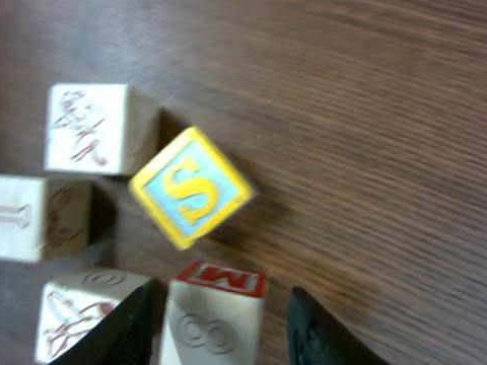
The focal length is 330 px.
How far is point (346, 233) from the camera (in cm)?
12.6
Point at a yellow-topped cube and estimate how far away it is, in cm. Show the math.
Location: (189, 188)
Edges: (153, 219), (226, 157)
Size in the image = √((226 - 153)² + (219 - 157)²) = 96 px
Actual size ≈ 3.1 cm
Depth = focal length × actual size / size in the image = 330 × 3.1 / 96 = 10.7 cm
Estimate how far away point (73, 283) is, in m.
0.119
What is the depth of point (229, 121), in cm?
13.5
